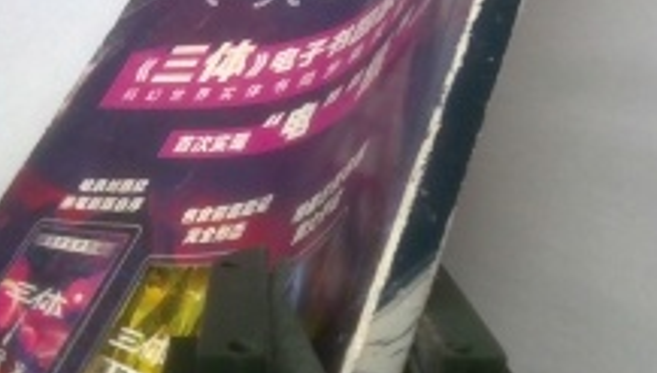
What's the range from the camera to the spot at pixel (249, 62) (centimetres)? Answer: Somewhere near 20.6 centimetres.
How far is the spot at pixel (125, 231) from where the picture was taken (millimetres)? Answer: Estimated at 181 millimetres.
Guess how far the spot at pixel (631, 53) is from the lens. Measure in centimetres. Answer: Roughly 16.1 centimetres from the viewpoint.
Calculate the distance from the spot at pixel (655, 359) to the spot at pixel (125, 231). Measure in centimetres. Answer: That's roughly 13.2 centimetres.
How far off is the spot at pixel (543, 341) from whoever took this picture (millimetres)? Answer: The spot at pixel (543, 341) sits about 129 millimetres away.
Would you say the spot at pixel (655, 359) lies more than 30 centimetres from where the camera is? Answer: No.
